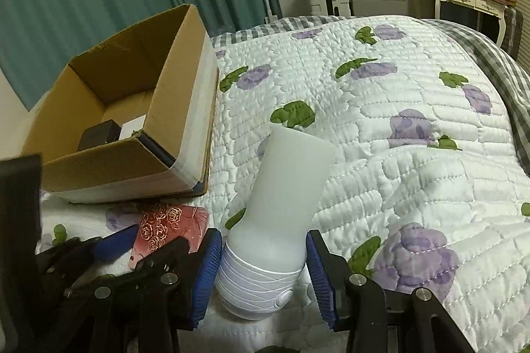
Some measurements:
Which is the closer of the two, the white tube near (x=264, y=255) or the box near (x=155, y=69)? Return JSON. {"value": "white tube"}
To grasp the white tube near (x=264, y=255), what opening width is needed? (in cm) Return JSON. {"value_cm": 3.2}
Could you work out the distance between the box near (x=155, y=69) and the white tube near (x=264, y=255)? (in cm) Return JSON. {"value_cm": 29.2}
